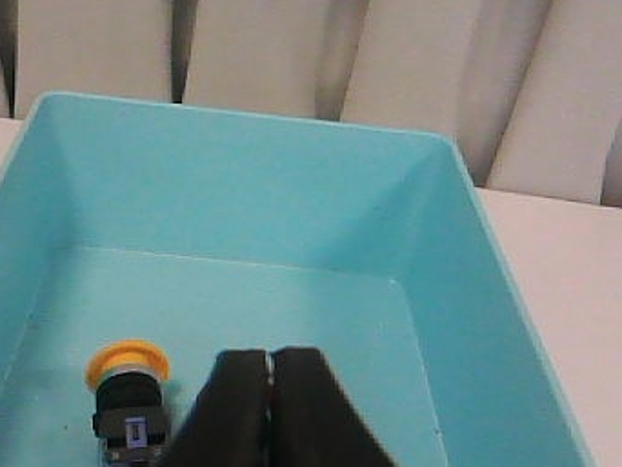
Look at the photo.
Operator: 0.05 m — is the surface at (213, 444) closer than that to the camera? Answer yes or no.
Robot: No.
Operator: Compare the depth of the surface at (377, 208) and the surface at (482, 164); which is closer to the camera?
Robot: surface at (377, 208)
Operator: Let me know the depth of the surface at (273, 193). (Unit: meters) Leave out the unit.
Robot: 0.528
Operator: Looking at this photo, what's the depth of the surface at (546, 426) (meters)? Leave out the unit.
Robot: 0.342
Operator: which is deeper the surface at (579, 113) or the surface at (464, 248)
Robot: surface at (579, 113)
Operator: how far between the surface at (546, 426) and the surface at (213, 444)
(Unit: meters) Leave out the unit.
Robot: 0.277
